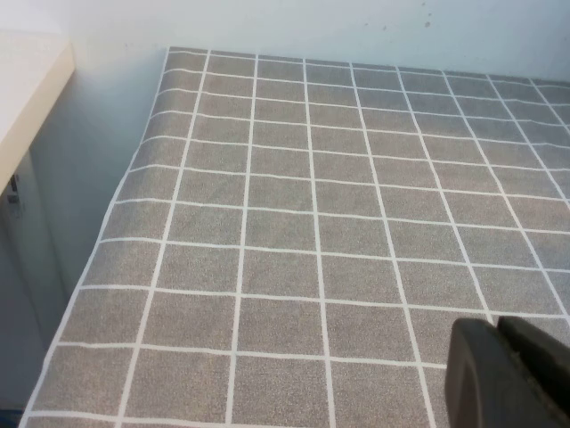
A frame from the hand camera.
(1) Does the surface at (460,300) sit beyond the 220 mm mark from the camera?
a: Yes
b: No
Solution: a
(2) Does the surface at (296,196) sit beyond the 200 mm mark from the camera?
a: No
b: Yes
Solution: b
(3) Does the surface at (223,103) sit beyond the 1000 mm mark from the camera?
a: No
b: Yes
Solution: a
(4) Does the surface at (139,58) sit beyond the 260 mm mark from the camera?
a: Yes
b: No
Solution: a
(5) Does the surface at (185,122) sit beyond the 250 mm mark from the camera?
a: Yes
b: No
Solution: a
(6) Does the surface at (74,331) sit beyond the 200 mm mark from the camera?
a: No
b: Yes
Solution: b
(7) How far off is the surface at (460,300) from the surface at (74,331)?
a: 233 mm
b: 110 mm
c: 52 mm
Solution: a
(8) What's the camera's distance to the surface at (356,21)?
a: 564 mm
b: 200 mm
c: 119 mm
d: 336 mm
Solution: a
